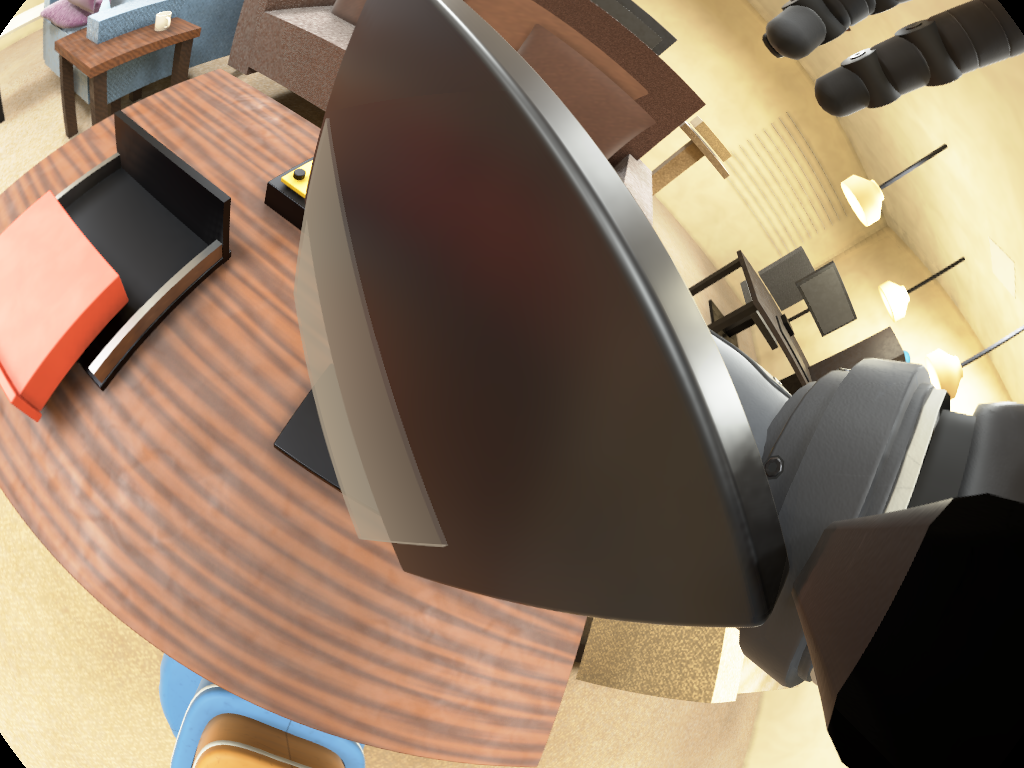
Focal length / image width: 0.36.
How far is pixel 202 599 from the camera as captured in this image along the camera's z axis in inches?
8.38

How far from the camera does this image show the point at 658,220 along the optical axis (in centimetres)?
393.5

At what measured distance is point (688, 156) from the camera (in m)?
2.010

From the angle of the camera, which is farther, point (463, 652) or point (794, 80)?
point (794, 80)

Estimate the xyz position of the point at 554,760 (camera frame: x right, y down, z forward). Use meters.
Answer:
(0.172, 1.523, 0.954)

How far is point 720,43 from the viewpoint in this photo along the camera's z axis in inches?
99.69

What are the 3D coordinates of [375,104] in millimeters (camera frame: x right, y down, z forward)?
(-38, -78, 79)

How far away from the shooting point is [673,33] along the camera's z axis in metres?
2.661

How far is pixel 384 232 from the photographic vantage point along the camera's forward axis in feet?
0.273

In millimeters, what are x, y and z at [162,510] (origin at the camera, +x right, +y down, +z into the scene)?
(-319, 115, 220)

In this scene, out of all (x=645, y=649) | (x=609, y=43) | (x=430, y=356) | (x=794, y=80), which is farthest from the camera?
(x=794, y=80)

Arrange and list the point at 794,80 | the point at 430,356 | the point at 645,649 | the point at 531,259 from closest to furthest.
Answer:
the point at 531,259 < the point at 430,356 < the point at 645,649 < the point at 794,80

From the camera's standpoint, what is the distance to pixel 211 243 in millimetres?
311

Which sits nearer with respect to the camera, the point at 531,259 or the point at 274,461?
the point at 531,259

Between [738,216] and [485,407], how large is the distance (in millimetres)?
5631

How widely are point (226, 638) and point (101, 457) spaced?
8.12 inches

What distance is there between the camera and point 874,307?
294.6cm

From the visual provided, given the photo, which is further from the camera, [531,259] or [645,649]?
[645,649]

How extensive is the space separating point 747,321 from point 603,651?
3700mm

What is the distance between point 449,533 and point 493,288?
61 millimetres

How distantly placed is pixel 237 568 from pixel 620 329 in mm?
377

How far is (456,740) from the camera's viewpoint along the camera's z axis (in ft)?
0.911

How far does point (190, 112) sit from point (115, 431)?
54.3 cm
